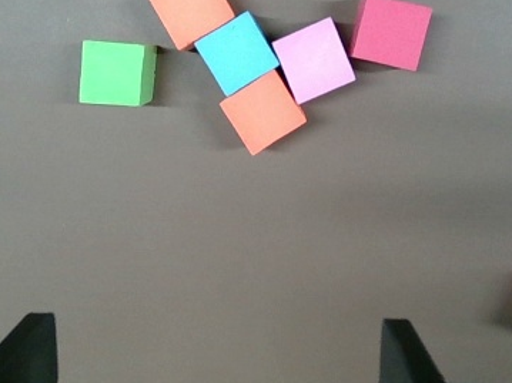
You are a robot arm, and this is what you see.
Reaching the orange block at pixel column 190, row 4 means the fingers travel 0.050 m to the left, 0.155 m up and 0.366 m forward.
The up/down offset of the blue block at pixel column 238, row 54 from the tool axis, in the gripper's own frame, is 0.109 m up.
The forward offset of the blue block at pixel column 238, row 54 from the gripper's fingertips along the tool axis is 0.366 m.
